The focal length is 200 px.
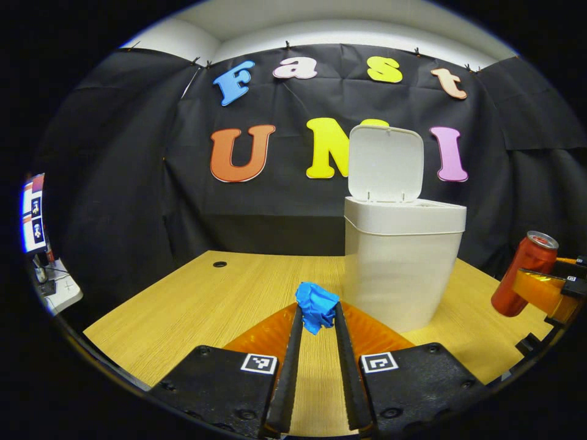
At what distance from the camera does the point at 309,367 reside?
21.3 centimetres

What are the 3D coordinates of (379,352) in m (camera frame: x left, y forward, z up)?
(-0.038, 0.065, -0.072)

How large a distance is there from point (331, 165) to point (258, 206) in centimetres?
32.6

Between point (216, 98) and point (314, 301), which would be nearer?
point (314, 301)

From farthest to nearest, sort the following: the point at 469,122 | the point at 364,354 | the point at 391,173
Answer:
1. the point at 469,122
2. the point at 391,173
3. the point at 364,354

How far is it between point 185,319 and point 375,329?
392 millimetres

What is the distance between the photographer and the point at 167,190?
0.76 metres

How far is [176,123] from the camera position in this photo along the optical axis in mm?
725

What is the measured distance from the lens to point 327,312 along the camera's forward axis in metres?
0.12

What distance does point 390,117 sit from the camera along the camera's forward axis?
2.129ft

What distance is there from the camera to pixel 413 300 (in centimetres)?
24.0

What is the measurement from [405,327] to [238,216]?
0.68m

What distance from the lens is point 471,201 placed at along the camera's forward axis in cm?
59.1

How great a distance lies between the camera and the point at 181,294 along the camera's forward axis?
1.359 ft

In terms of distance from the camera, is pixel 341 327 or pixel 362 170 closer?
pixel 341 327

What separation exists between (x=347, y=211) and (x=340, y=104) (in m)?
0.62

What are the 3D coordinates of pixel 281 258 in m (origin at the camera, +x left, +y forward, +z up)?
(0.046, 0.701, -0.160)
